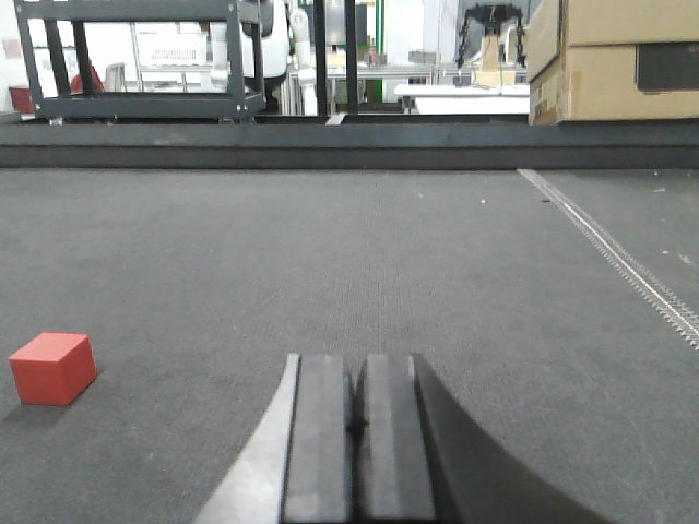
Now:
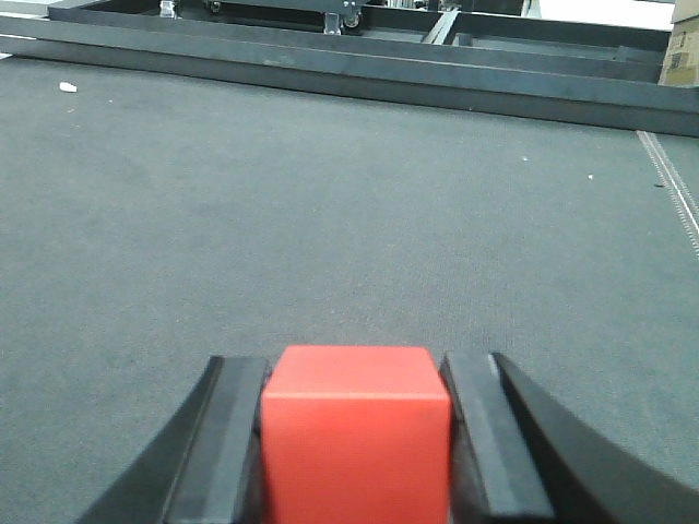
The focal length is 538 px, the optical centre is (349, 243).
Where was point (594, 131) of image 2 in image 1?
[480, 172]
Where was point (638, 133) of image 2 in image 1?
[518, 171]
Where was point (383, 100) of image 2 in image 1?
[280, 168]
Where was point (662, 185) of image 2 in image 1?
[548, 200]
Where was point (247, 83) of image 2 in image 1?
[138, 167]
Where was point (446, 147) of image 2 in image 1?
[344, 194]
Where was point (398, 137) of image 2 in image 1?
[296, 191]
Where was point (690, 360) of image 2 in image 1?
[609, 319]
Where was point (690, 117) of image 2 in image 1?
[560, 150]
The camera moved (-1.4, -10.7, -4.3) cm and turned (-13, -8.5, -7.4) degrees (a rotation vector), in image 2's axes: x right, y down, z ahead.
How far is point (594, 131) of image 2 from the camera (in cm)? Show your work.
In image 1: (480, 172)
Lens distortion: small
Without the rotation = (480, 172) rotated by (13, 8.5, 7.4) degrees = (596, 60)
Parallax in y = 60 - 131 = -71 px
Pixels from centre = 60 - 243 = -183 px
Depth = (focal length × move down - pixels from centre × move ahead) / parallax = (538 × (-10.7) - (-183) × (-4.3)) / (-71) = (-5756.6 - 786.9) / (-71) = -6543.5 / (-71) = 92.2 cm
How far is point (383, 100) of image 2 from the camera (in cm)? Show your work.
In image 1: (280, 168)
Lens distortion: small
Without the rotation = (280, 168) rotated by (13, 8.5, 7.4) degrees = (378, 35)
Parallax in y = 35 - 100 = -65 px
Pixels from centre = 35 - 243 = -208 px
Depth = (focal length × move down - pixels from centre × move ahead) / parallax = (538 × (-10.7) - (-208) × (-4.3)) / (-65) = (-5756.6 - 894.4) / (-65) = -6651 / (-65) = 102.3 cm
